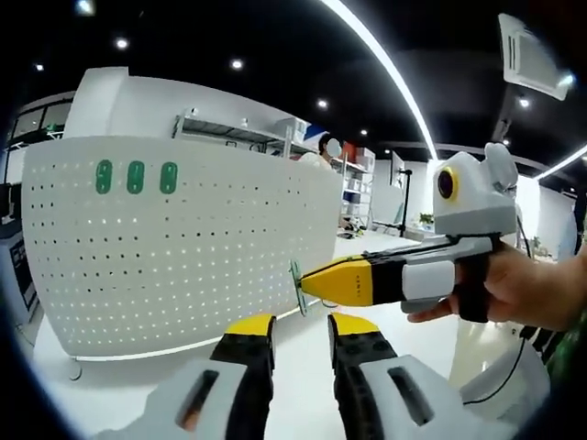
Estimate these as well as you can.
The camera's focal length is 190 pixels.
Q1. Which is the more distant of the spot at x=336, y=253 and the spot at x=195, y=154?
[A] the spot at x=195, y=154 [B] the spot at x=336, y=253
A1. B

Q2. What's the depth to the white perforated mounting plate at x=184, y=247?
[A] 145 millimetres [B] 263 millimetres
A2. B

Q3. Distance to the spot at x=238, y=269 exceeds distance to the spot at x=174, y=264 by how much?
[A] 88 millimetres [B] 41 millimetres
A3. A

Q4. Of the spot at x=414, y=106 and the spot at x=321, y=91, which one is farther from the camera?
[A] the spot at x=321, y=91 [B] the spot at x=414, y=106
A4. A

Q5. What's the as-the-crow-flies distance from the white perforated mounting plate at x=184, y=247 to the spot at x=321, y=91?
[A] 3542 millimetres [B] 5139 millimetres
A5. A

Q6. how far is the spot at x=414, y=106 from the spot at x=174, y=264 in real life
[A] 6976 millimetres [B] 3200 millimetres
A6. B

